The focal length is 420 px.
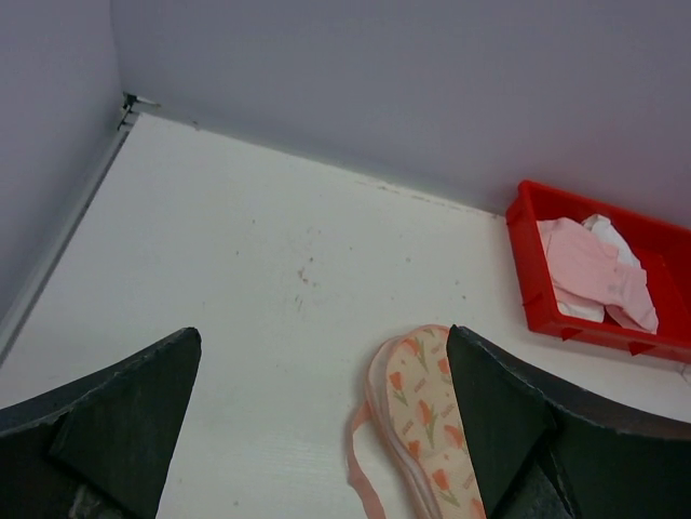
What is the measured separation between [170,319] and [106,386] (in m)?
0.456

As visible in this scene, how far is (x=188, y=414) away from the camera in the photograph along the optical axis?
1.521 feet

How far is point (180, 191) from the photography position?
2.028 feet

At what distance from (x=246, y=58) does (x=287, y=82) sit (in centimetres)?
7.0

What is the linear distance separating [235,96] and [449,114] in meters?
0.355

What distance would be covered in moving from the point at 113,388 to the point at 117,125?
704 millimetres

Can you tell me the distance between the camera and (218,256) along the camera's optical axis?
58.0cm

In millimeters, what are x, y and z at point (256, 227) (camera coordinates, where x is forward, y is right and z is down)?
(627, -143, -53)

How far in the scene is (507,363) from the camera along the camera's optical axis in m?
0.107

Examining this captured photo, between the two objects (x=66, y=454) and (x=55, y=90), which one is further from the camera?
(x=55, y=90)

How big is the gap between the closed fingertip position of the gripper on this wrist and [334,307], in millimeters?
449

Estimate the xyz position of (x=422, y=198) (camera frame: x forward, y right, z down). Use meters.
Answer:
(0.780, 0.130, -0.119)

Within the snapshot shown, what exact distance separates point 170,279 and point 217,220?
0.117m

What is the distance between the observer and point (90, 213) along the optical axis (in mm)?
555

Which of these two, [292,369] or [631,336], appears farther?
[631,336]

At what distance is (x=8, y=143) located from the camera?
439 millimetres

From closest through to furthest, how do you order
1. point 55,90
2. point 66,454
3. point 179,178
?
point 66,454 → point 55,90 → point 179,178

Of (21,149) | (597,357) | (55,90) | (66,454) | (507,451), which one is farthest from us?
(597,357)

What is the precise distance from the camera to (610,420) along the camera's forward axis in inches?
2.79

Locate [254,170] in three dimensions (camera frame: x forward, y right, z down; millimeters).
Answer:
(686, -160, -151)

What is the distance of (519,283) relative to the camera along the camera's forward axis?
0.736m

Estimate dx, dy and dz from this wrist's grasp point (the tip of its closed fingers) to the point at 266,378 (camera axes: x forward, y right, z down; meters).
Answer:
(0.362, -0.097, 0.116)

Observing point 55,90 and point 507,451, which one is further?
point 55,90

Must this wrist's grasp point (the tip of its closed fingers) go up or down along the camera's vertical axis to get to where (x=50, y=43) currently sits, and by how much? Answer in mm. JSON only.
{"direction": "up", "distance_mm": 271}

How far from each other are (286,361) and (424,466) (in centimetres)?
20.8

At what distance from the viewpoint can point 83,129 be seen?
595mm

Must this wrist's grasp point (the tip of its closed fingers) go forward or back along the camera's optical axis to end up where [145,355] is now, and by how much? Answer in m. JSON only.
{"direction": "back", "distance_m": 0.033}
